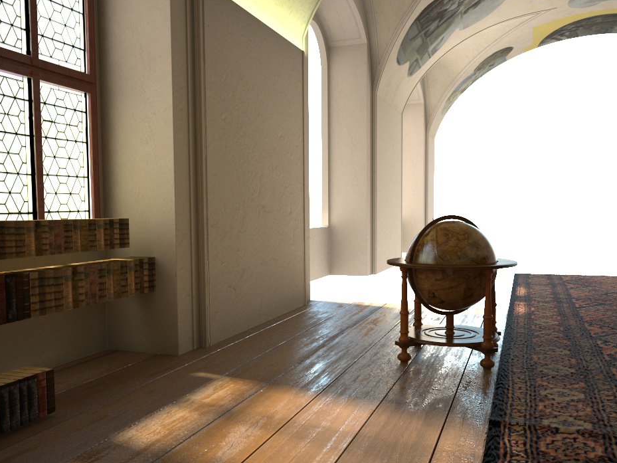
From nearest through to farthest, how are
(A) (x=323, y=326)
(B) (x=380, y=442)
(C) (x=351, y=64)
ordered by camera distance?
1. (B) (x=380, y=442)
2. (A) (x=323, y=326)
3. (C) (x=351, y=64)

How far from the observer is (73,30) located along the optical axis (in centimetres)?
595

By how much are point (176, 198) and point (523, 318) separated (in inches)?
193

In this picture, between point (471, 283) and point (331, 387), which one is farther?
point (471, 283)

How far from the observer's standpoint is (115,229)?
18.3 ft

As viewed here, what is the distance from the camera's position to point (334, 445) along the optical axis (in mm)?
3719

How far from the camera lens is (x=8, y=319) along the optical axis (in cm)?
441

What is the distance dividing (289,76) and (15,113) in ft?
14.3

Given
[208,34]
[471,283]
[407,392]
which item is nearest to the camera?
[407,392]

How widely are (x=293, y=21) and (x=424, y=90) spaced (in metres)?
12.7

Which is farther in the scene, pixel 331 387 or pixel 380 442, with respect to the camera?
pixel 331 387

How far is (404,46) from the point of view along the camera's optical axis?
1396 centimetres

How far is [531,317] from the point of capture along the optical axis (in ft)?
26.3

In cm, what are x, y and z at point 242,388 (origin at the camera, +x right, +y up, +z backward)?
(-55, -133, -492)

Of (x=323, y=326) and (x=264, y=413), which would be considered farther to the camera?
(x=323, y=326)

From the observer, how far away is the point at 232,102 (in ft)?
23.2

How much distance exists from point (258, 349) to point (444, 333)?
1.99 m

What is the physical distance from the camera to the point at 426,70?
16.7 m

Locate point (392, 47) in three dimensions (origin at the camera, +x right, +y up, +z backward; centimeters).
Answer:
(189, 411, -1334)

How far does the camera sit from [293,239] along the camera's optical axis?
29.2 ft

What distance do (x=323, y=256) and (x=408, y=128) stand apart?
9181 millimetres

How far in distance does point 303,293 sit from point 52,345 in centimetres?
436

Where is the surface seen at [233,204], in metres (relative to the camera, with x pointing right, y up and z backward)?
(-0.90, 0.32, -7.08)
